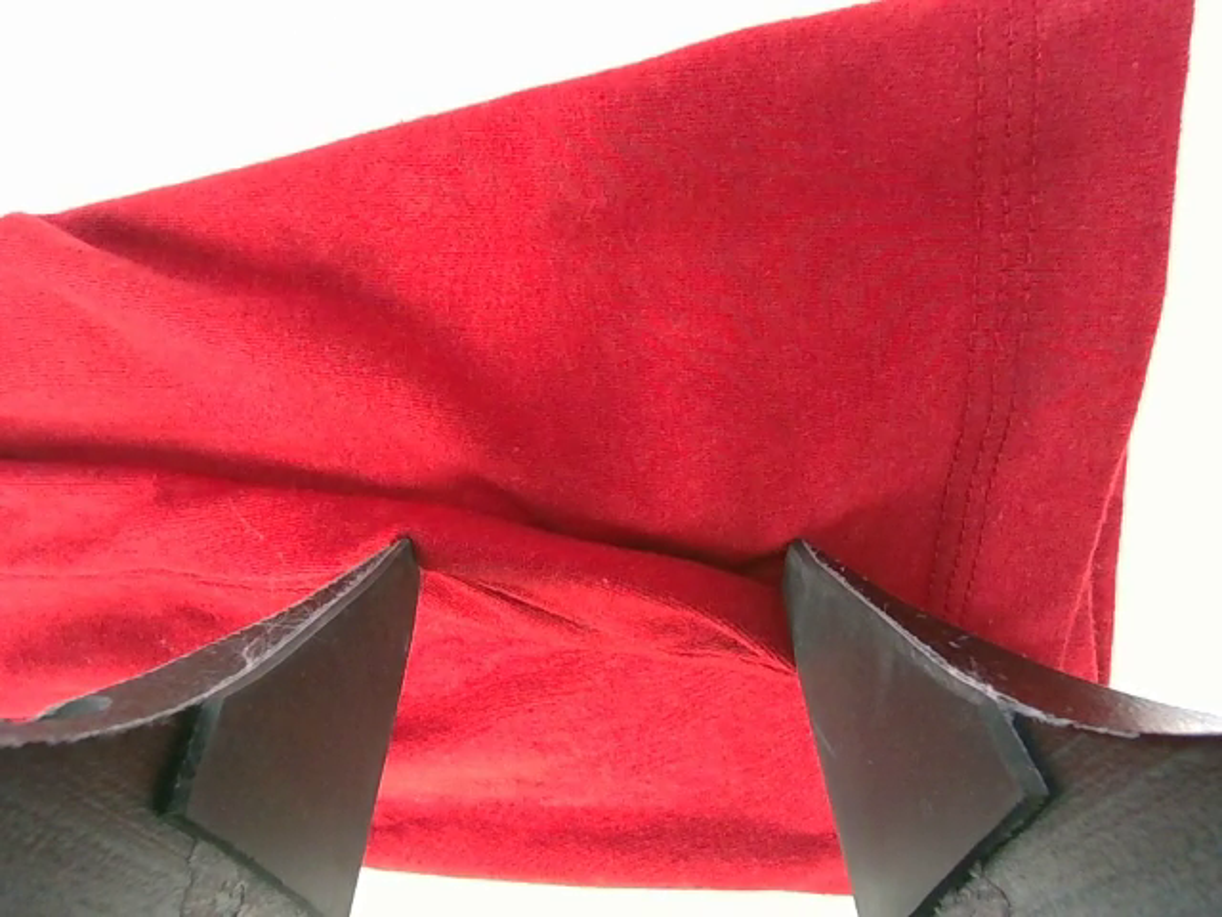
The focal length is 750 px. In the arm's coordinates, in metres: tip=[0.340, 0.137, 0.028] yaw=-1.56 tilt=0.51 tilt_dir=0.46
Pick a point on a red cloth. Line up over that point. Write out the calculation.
Red cloth: at (608, 335)
Going straight down, the gripper lands at: (597, 564)
Offset right in the image ≈ 0.001 m
Offset up in the image ≈ 0.044 m
Image right, in the arm's axes = (cos(yaw), sin(yaw)) = (cos(-1.56), sin(-1.56)) = (0.011, -1.000)
Image up, in the arm's axes = (-sin(yaw), cos(yaw)) = (1.000, 0.011)
Move = offset right × image right + offset up × image up = 0.001 × (0.011, -1.000) + 0.044 × (1.000, 0.011) = (0.044, -0.001) m
Goal = tip + move = (0.340, 0.137) + (0.044, -0.001) = (0.384, 0.136) m
Distance to move = √(0.044² + (-0.001)²) = 0.044 m
Already lined up (within 0.02 m)? 0.044 ≥ 0.02, so no
